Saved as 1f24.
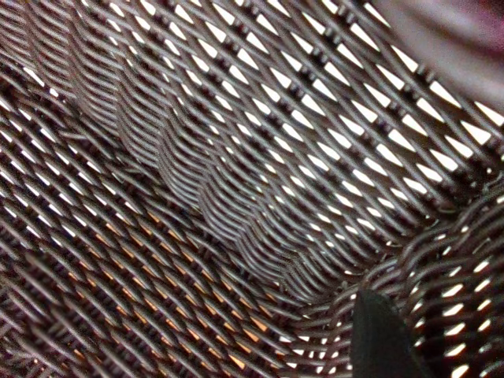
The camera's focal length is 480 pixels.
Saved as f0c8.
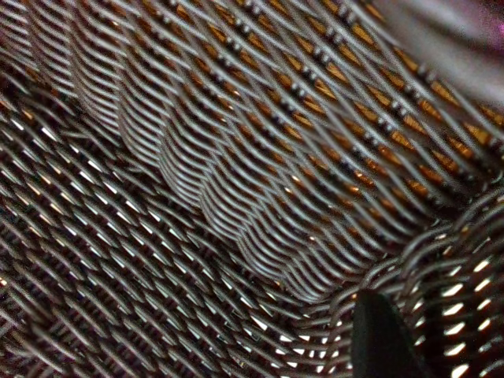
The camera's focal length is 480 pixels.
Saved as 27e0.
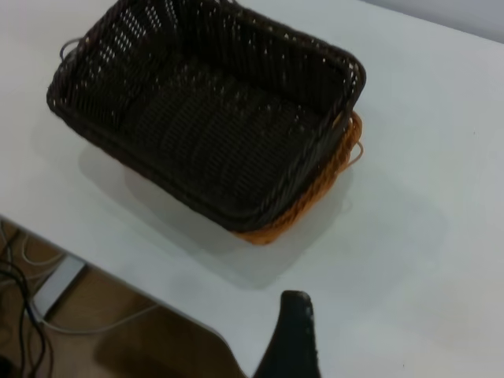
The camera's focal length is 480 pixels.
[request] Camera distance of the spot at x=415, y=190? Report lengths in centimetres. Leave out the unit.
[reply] 57.2
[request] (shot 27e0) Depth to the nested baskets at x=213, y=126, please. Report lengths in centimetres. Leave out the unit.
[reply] 58.1
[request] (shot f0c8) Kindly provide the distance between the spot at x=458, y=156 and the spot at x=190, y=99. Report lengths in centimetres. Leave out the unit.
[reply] 10.3
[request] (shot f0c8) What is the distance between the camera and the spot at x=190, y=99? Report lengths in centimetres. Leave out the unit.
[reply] 19.5
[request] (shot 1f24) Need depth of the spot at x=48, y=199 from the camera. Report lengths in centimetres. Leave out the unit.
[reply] 23.5
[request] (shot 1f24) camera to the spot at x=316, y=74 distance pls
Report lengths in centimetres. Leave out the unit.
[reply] 17.0
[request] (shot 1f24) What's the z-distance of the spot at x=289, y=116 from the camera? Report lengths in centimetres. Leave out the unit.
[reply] 18.3
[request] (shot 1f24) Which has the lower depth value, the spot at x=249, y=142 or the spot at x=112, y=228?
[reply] spot at x=249, y=142
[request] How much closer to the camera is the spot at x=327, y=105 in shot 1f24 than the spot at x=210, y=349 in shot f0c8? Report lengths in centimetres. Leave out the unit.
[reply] 3.9
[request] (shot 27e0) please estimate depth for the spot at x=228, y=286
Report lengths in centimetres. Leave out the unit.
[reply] 51.8
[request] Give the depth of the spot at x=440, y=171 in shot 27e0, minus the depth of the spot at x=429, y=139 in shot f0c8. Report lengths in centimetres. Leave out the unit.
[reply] 43.0
